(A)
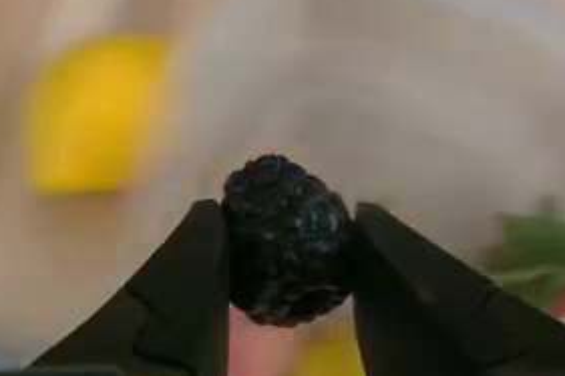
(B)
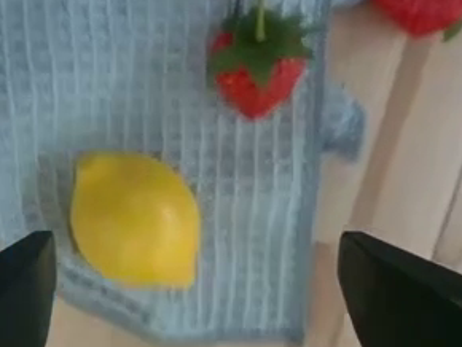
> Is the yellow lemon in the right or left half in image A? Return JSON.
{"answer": "left"}
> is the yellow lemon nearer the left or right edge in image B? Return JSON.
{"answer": "left"}
